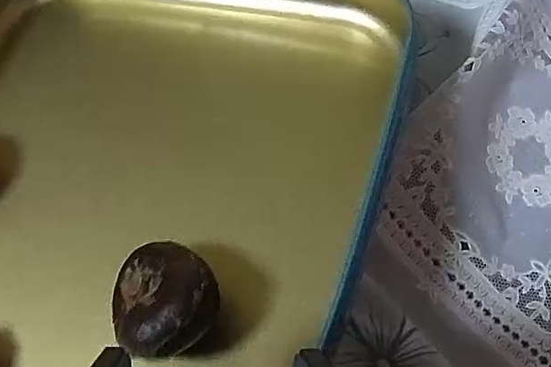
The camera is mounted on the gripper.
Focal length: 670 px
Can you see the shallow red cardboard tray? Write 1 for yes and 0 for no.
0
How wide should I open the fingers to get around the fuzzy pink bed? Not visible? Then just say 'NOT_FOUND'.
NOT_FOUND
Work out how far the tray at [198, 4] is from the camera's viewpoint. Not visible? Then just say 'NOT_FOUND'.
296 mm.
